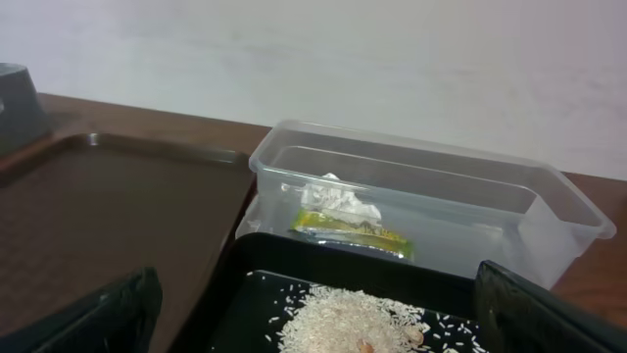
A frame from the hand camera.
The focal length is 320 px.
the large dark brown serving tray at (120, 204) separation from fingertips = 36.3 centimeters
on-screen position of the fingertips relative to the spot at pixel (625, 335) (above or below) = Above
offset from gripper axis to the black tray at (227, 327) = Left: 6.8 centimeters and down: 14.9 centimeters
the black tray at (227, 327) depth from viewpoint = 25.7 centimeters
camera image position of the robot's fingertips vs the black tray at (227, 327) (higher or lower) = Higher
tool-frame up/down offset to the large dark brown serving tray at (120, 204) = Down: 11.8 centimeters
